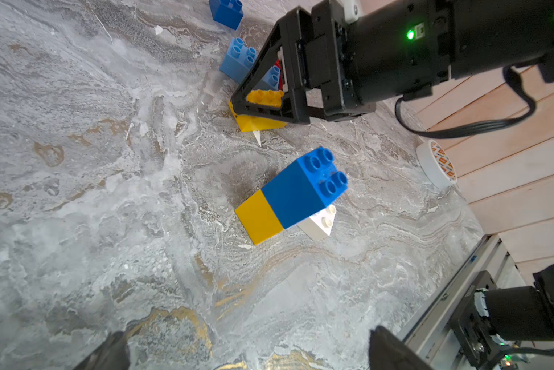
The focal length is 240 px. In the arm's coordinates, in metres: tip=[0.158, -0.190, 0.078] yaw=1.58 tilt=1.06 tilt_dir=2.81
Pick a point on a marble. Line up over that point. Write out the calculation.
Marble: at (84, 165)
Going straight down, the gripper lands at: (192, 339)
Gap right in the image ≈ -0.080 m
Gap up in the image ≈ 0.089 m
Image right, in the arm's axes = (cos(yaw), sin(yaw)) = (cos(1.58), sin(1.58)) = (-0.009, 1.000)
Image up, in the arm's axes = (-sin(yaw), cos(yaw)) = (-1.000, -0.009)
Move = gap right × image right + gap up × image up = -0.080 × (-0.009, 1.000) + 0.089 × (-1.000, -0.009) = (-0.088, -0.081) m
New position = tip + move = (0.158, -0.190) + (-0.088, -0.081) = (0.070, -0.271) m
Distance to move = √((-0.088)² + (-0.081)²) = 0.120 m
Lined up to begin with (within 0.02 m)? 0.120 ≥ 0.02, so no
